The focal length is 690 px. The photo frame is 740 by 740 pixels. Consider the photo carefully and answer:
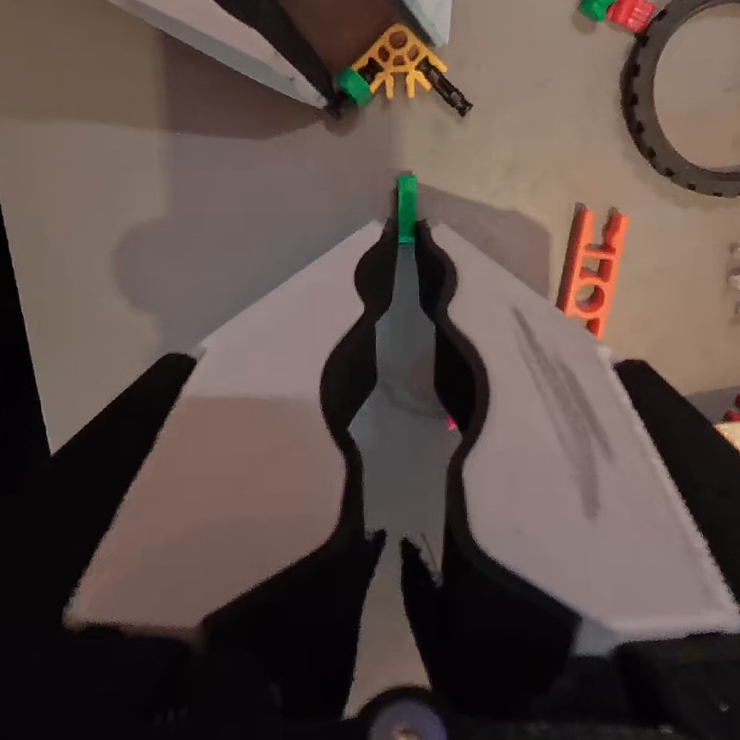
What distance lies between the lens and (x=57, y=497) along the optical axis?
79 millimetres

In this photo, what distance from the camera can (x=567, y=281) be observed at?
0.15 metres

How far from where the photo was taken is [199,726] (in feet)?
0.19

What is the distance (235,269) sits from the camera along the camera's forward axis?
157 mm

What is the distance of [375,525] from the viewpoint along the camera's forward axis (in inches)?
6.90

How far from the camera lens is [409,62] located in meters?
0.14

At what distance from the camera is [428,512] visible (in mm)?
174

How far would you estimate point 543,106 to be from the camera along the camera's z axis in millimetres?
141

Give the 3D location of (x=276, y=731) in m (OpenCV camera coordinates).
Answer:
(-0.007, 0.027, 0.056)

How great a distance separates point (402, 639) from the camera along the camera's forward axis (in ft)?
0.61
